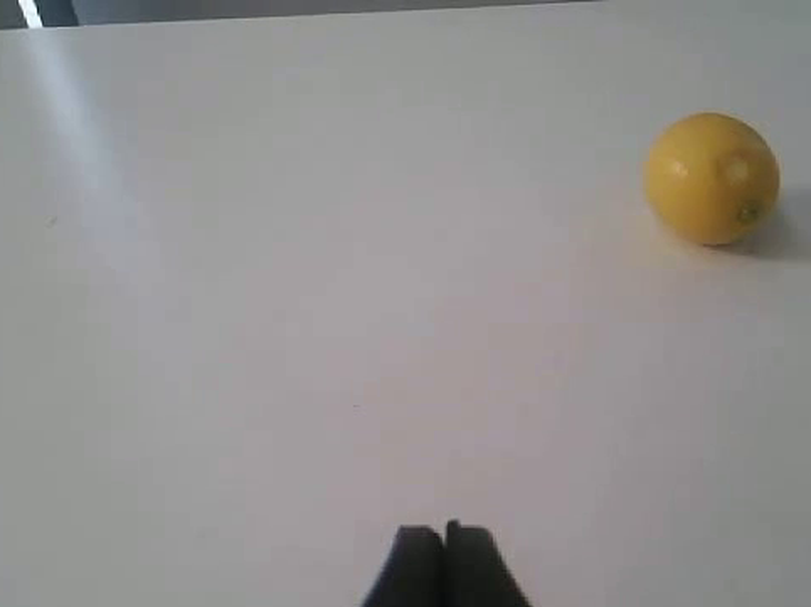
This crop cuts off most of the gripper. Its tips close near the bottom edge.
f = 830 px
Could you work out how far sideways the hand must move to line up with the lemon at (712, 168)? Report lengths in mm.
Close to 124 mm to the right.
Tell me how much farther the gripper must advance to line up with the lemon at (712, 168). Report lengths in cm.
Around 28.0 cm to go.
